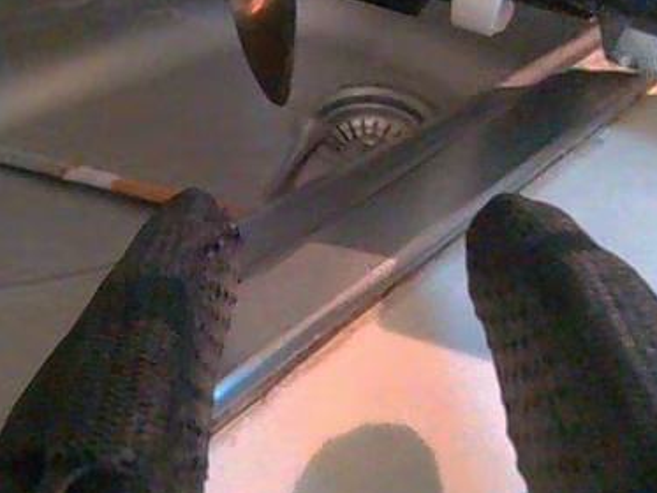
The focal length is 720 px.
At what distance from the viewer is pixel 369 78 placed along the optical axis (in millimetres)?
538

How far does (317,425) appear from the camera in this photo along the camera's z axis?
0.417 feet

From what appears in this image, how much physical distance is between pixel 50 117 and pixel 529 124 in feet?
1.216

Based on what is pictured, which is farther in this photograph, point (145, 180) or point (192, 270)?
point (145, 180)

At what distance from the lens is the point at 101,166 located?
0.438 metres

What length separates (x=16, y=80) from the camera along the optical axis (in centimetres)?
45.2

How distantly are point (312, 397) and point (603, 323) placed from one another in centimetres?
6.9

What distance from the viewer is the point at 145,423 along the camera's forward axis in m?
0.063

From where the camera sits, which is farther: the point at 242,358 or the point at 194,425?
the point at 242,358

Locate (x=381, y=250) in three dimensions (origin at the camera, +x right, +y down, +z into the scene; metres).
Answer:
(0.011, 0.001, 0.146)

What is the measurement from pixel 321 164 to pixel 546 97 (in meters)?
0.296

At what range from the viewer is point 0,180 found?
1.348ft

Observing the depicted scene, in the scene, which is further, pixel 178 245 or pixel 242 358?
pixel 242 358

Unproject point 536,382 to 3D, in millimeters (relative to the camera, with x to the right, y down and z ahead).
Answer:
(22, 15, 79)

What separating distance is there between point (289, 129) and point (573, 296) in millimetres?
431

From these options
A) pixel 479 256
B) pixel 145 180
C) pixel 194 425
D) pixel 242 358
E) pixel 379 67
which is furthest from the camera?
pixel 379 67

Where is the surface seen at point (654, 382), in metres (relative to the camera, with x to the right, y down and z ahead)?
(0.028, 0.012, 0.065)

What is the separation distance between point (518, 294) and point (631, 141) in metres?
0.122

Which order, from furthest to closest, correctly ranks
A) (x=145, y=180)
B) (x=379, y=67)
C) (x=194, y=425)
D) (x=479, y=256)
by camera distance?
(x=379, y=67) > (x=145, y=180) > (x=479, y=256) > (x=194, y=425)

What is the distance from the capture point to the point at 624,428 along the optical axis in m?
0.064

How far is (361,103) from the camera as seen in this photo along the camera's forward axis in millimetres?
520

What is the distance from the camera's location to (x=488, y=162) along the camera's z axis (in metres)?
0.167
